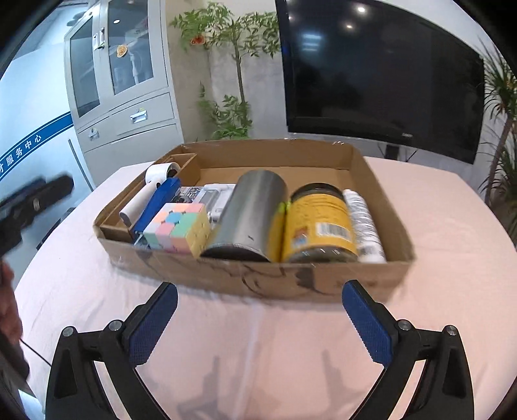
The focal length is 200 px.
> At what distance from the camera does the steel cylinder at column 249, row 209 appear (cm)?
The steel cylinder at column 249, row 209 sits about 22.7 cm away.
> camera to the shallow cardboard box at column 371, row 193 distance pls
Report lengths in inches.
11.6 in or so.
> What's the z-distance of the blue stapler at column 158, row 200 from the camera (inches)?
Close to 10.8 in.
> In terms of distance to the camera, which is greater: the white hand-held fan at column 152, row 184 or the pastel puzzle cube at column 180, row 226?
The white hand-held fan.
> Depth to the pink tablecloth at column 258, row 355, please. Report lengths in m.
The pink tablecloth at column 258, row 355 sits about 0.179 m away.
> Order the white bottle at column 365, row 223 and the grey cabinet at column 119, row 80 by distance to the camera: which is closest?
The white bottle is nearer.
